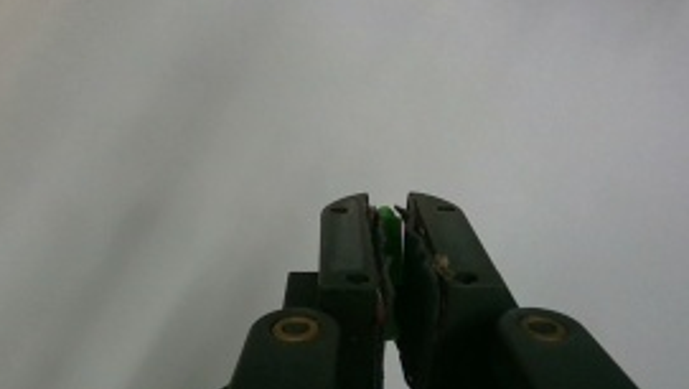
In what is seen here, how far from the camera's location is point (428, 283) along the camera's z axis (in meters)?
0.086

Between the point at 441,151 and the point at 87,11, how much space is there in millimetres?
159

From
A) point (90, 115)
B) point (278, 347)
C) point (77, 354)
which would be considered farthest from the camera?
point (90, 115)

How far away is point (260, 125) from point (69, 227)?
8.4cm

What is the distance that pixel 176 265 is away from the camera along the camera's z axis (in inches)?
8.20

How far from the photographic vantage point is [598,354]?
0.067m

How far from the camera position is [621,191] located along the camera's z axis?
0.221m

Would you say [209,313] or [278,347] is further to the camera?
[209,313]

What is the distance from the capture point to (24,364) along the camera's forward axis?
0.197 m

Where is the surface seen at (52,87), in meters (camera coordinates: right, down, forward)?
(-0.120, -0.044, 0.225)

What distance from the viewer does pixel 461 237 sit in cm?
9.4

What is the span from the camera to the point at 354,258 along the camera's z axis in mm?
89

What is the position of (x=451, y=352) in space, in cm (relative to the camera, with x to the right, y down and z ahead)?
(1.6, 2.3, 8.0)

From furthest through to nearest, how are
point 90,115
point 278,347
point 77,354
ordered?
1. point 90,115
2. point 77,354
3. point 278,347

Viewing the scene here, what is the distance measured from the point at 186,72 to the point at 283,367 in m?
0.187

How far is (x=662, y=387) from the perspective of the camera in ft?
0.667

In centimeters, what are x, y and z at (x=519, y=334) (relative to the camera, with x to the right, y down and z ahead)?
(2.3, 1.8, 7.2)

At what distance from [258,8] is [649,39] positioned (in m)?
0.167

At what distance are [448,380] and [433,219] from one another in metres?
0.030

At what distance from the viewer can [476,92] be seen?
230 millimetres

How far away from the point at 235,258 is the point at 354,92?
82mm

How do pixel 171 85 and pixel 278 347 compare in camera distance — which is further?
pixel 171 85
